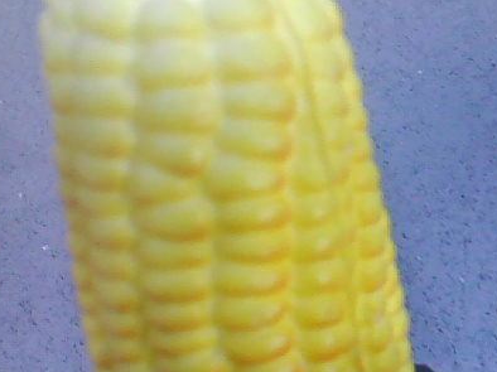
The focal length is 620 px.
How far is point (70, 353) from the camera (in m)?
0.431
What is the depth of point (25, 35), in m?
0.554
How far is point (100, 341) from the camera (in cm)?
8.3
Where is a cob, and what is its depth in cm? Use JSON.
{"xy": [236, 274], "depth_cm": 7.7}
